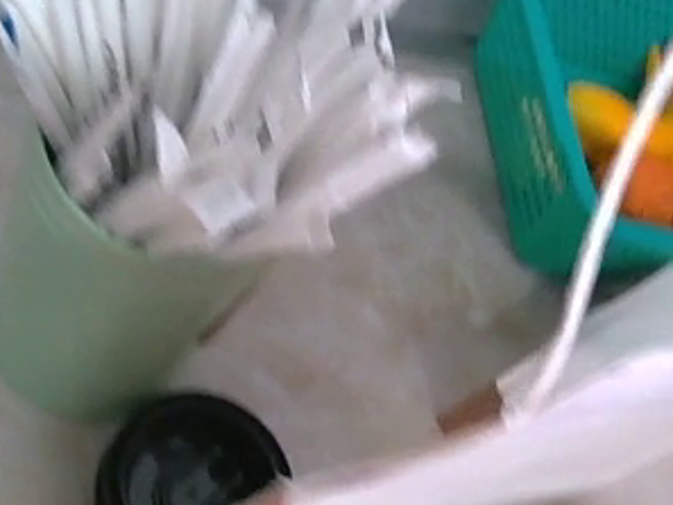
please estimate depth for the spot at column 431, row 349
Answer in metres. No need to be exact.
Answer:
0.54
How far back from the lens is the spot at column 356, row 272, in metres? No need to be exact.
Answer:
0.54
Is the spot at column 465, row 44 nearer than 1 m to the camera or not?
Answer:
yes
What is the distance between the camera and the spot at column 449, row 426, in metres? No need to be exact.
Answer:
0.51
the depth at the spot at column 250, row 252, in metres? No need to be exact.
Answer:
0.31
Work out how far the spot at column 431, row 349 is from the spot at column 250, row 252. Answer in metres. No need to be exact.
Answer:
0.25
